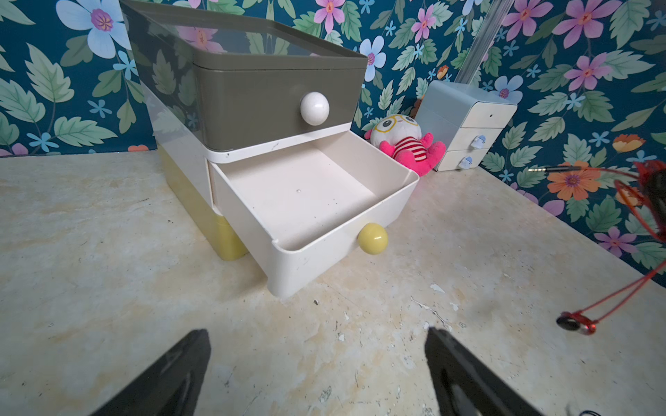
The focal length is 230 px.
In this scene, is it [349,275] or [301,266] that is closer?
[301,266]

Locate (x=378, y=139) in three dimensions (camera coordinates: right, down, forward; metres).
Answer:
(0.134, -0.155, 0.549)

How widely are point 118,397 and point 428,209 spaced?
1.629 ft

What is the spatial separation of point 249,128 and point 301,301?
188 millimetres

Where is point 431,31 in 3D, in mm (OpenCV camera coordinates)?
(278, -423, 588)

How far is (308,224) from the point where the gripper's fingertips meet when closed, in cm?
16.9

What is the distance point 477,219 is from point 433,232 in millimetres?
133

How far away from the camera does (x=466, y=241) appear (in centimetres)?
42.5

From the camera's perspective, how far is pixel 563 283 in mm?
393

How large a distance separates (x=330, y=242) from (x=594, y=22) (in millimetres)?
749

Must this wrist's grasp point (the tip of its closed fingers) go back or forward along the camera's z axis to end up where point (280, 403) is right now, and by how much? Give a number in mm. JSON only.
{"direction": "forward", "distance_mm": 110}

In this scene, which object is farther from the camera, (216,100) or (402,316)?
(402,316)

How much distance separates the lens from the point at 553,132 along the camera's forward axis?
1.890 feet

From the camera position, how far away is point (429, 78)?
674 mm

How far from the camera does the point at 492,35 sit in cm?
63.5

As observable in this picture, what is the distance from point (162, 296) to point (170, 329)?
3.8cm

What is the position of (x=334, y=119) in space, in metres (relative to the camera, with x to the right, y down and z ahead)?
(0.014, -0.101, 0.279)

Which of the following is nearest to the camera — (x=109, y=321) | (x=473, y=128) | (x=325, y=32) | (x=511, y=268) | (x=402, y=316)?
(x=109, y=321)

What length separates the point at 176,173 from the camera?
309 mm

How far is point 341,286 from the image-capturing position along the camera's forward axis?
0.30 meters

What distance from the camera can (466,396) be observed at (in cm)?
6.2

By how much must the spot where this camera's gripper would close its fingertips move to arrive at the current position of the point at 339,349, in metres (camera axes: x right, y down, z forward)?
(0.019, 0.089, 0.151)

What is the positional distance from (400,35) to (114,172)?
25.51 inches

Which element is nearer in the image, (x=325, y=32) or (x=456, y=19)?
(x=325, y=32)

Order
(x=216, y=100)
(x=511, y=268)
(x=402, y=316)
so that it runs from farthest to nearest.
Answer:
(x=511, y=268) > (x=402, y=316) > (x=216, y=100)

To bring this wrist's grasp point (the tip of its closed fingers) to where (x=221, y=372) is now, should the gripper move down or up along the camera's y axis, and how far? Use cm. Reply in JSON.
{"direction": "down", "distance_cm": 9.0}

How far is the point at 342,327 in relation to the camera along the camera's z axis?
26.5cm
